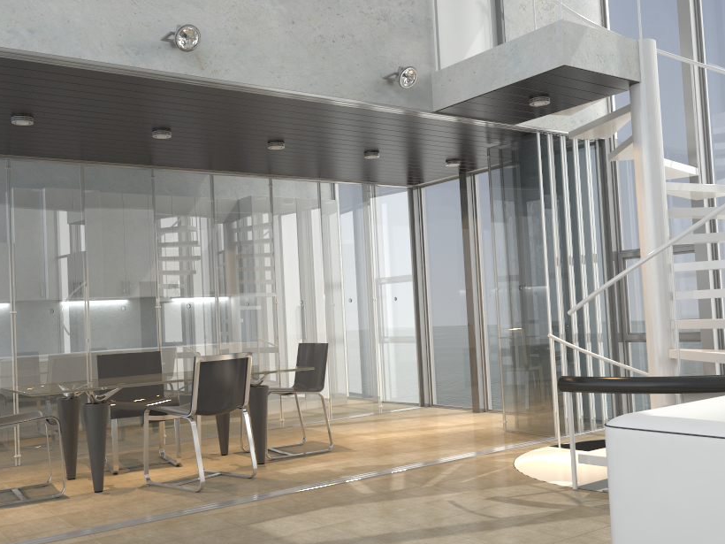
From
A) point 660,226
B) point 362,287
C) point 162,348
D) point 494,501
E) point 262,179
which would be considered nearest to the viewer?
point 494,501

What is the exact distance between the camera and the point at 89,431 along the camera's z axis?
5.39 meters

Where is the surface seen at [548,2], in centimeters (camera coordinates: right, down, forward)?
(166, -241, 710)

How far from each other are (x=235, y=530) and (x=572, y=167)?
182 inches

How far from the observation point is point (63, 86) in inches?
195

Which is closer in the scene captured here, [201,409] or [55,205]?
[201,409]

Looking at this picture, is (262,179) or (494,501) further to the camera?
(262,179)

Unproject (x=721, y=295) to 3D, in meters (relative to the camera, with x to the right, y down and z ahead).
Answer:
(2.41, 0.16, 5.35)

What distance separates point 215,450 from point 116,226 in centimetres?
230

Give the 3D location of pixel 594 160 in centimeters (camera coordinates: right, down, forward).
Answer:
(218, -105, 747)

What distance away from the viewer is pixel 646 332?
565cm

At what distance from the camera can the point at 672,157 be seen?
7041mm

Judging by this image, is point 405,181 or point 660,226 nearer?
point 660,226

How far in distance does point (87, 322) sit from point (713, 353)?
5.20 metres

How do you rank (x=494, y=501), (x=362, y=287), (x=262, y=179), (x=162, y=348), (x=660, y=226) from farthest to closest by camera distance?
(x=362, y=287)
(x=262, y=179)
(x=162, y=348)
(x=660, y=226)
(x=494, y=501)

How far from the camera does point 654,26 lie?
7.17m

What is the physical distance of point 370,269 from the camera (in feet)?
29.9

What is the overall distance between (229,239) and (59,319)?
1909 millimetres

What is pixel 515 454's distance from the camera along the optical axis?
6171mm

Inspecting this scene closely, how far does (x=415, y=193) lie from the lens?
9642 millimetres

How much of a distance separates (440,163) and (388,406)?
114 inches

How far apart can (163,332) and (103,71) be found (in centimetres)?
339

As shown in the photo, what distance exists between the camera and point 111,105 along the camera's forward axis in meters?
5.44
